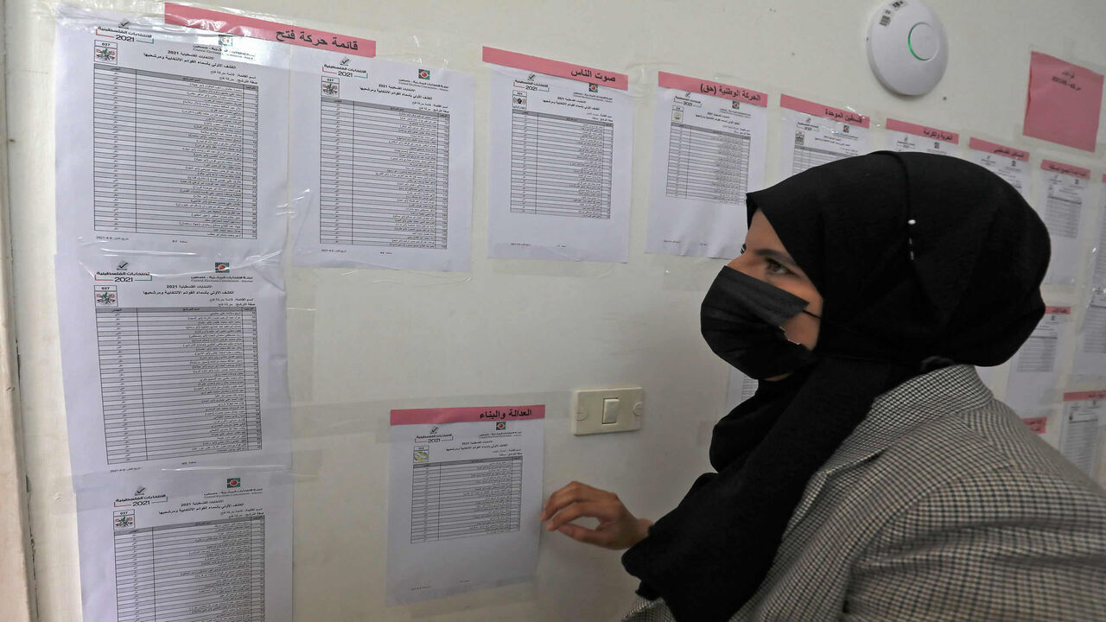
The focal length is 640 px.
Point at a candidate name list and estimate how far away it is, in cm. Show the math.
Position in the image: (174, 155)
Opposite edges: (93, 86), (257, 221)
Size in the image = √((257 - 93)² + (221 - 86)²) = 212 px
Real size ≈ 21.9 cm
Depth = focal length × real size / size in the image = 640 × 21.9 / 212 = 66.1 cm
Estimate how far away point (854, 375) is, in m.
0.62
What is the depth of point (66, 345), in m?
0.64
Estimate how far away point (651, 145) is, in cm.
85.8
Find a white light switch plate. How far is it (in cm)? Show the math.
Position in the image: (595, 405)
Opposite edges: (572, 416), (644, 404)
Size in the image = √((644 - 572)² + (416 - 404)²) = 73 px
Real size ≈ 9.8 cm
Depth = focal length × real size / size in the image = 640 × 9.8 / 73 = 85.9 cm
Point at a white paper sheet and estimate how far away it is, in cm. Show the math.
Position in the image: (169, 137)
Opposite edges: (59, 27), (282, 248)
Size in the image = √((282 - 59)² + (248 - 27)²) = 314 px
Real size ≈ 32.3 cm
Depth = focal length × real size / size in the image = 640 × 32.3 / 314 = 65.8 cm
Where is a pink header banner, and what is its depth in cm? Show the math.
Position in the image: (467, 414)
Opposite edges: (391, 417), (544, 412)
Size in the image = √((544 - 391)² + (417 - 412)²) = 153 px
Real size ≈ 19.1 cm
Depth = focal length × real size / size in the image = 640 × 19.1 / 153 = 79.9 cm
